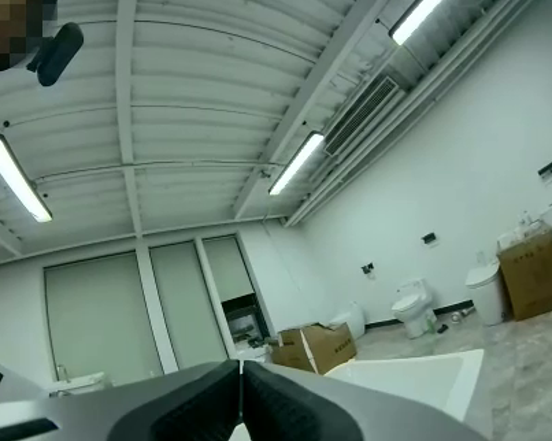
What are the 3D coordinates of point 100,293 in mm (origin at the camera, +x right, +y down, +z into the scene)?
(-2647, 1042, 2304)

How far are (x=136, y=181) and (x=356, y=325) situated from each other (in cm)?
397.0

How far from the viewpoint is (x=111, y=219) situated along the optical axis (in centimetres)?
252.4

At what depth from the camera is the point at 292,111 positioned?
7.545 feet

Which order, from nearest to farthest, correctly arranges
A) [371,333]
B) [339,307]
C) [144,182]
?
1. [144,182]
2. [371,333]
3. [339,307]

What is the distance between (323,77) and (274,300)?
3318 millimetres

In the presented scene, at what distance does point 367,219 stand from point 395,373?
2972 mm

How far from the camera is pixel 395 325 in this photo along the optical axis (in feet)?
9.731

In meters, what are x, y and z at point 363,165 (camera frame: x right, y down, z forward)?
(1.450, -0.932, 3.385)

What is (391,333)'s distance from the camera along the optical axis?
8.850ft

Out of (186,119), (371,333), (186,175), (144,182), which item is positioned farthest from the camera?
(371,333)

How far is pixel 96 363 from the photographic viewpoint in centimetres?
177.6

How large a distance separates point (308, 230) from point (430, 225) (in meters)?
2.418

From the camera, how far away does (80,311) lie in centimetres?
201.1

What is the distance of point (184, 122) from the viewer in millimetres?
1939

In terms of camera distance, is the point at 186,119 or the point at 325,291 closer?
the point at 186,119

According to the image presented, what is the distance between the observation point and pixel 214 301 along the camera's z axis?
3097 mm

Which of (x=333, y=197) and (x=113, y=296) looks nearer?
(x=113, y=296)

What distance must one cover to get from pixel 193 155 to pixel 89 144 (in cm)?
117.2

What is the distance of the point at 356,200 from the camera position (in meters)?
3.611

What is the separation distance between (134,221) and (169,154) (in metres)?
1.183

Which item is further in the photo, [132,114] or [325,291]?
[325,291]

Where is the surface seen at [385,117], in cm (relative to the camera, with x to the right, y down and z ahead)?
(148.7, -140.9, 261.8)
